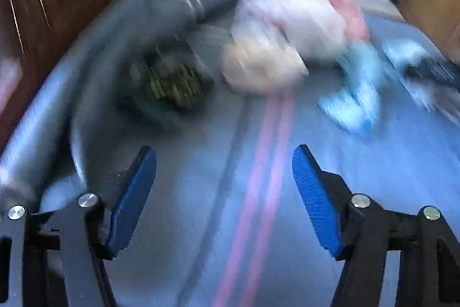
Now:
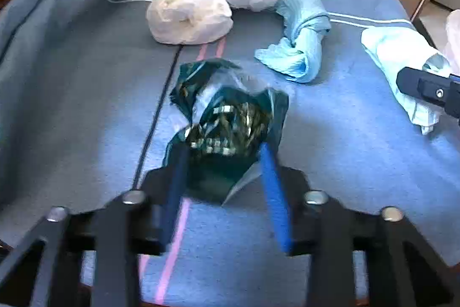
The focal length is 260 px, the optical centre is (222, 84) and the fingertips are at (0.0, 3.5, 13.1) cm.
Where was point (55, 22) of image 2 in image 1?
[128, 57]
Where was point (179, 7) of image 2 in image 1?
[254, 55]
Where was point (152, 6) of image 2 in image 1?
[229, 52]
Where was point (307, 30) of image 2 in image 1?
[366, 82]
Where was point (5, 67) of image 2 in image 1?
[84, 101]
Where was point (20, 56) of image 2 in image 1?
[99, 91]
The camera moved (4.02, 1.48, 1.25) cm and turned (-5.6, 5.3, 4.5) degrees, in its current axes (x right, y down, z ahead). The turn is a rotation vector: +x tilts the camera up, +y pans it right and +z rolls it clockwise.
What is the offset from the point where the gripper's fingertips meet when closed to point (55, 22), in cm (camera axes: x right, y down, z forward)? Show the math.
In image 1: (128, 57)
Lens distortion: too large to triangulate
Depth ≈ 17.7 cm
Right of the camera ≈ -13.7 cm
Down from the camera ≈ -5.1 cm
Offset = (right, down, depth) - fingertips = (-13.7, -5.1, 17.7) - (0.0, 3.5, 13.1) = (-13.7, -8.6, 4.6) cm
If I closed now, would that point be between the fingertips? no
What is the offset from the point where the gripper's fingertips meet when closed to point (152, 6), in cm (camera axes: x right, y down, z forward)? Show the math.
In image 1: (229, 52)
Lens distortion: too large to triangulate
Depth ≈ 19.9 cm
Right of the camera ≈ -5.7 cm
Down from the camera ≈ -6.3 cm
Offset = (right, down, depth) - fingertips = (-5.7, -6.3, 19.9) - (0.0, 3.5, 13.1) = (-5.7, -9.8, 6.8) cm
If I closed now, would that point be between the fingertips? no
